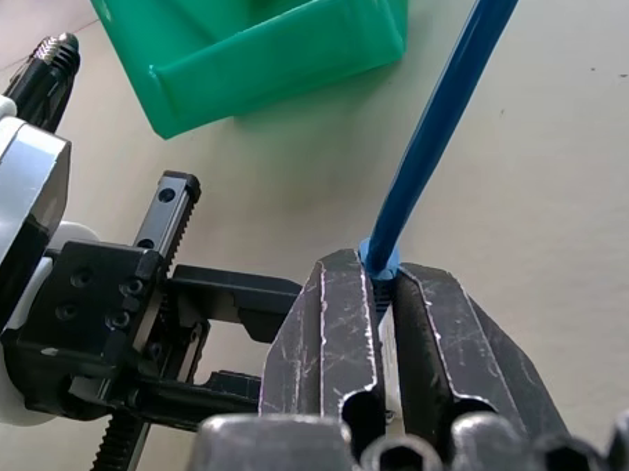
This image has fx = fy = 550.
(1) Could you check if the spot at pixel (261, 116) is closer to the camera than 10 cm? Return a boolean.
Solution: false
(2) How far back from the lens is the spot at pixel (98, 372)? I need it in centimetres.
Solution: approx. 14.4 cm
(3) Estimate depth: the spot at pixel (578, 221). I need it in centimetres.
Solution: approx. 15.0 cm
